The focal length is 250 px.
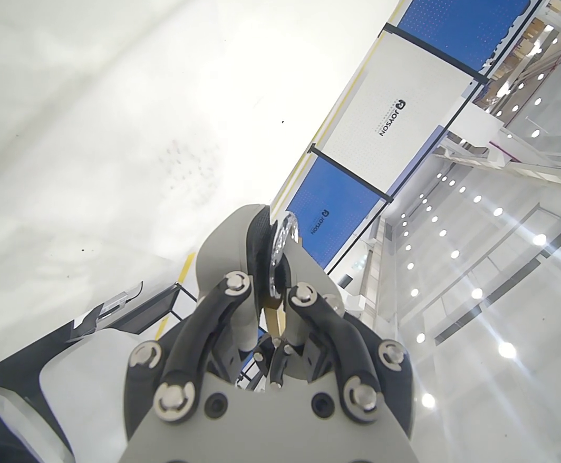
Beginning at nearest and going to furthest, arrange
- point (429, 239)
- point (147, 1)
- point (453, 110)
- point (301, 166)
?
point (147, 1) → point (453, 110) → point (301, 166) → point (429, 239)

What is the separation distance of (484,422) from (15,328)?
8.931 meters

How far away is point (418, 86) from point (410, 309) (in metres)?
8.252

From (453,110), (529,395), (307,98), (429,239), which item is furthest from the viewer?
(429,239)

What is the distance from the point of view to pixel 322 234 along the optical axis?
141.78 inches

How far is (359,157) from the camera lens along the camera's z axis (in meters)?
3.067

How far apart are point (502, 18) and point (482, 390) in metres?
7.976

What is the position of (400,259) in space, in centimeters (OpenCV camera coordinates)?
(494.3, 116.3, 1041.1)

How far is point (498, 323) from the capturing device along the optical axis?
676.4 cm

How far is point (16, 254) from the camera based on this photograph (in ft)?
0.584

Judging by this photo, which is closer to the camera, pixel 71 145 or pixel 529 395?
pixel 71 145

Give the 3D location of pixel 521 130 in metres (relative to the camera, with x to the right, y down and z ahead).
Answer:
(7.755, -3.249, 7.726)

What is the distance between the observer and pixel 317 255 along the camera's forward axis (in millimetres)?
3745

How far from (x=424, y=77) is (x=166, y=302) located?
3.417 metres

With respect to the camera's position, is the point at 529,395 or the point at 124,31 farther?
the point at 529,395

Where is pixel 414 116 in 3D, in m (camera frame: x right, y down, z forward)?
(1.436, -1.232, 2.671)

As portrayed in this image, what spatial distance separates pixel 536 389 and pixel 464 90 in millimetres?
7221

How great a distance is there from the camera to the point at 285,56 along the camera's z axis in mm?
302

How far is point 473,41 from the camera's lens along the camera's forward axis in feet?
7.345

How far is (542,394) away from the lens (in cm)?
527.4

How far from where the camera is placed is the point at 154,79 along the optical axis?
0.598 feet

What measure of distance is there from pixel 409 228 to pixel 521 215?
12.487ft

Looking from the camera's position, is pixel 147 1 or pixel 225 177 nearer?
pixel 147 1
